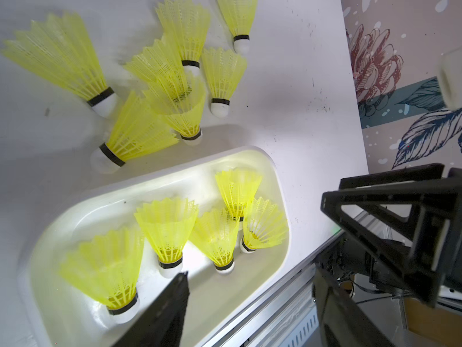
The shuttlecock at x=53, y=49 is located 8.7 inches from the end effector's fingertips.
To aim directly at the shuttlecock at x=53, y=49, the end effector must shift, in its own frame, up.
